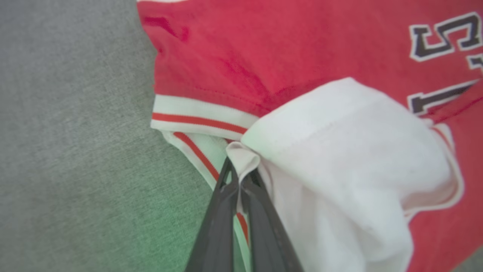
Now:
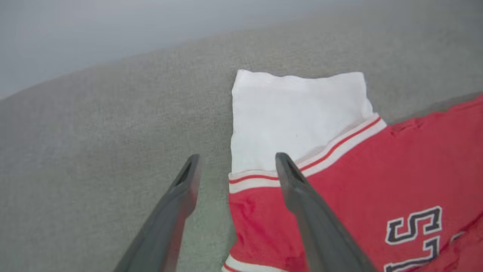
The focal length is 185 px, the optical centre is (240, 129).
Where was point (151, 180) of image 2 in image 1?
[105, 83]
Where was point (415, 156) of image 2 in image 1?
out of view
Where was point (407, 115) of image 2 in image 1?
out of view
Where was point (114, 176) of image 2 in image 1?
[47, 87]
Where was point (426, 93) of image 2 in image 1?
out of view
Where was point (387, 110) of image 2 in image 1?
out of view
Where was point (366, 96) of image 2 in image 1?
out of view
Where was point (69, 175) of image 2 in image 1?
out of view
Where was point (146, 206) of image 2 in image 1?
[103, 124]
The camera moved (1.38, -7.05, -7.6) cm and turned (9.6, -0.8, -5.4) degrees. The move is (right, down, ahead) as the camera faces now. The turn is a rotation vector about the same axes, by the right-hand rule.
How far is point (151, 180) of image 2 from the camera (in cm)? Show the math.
In image 1: (105, 83)
Lens distortion: small
Corrected for the turn = (105, 83) rotated by (-9.6, 0.8, 5.4) degrees = (116, 103)
Parallax in y = 103 - 180 = -77 px
Pixels from centre = 103 - 129 = -26 px
Depth = (focal length × move down - pixels from centre × move ahead) / parallax = (185 × (-7.05) - (-26) × (-7.6)) / (-77) = (-1304.25 - 197.6) / (-77) = -1501.85 / (-77) = 19.5 cm
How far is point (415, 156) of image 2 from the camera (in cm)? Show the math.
In image 1: out of view, so can't triangulate
Estimated depth ≈ 19.4 cm
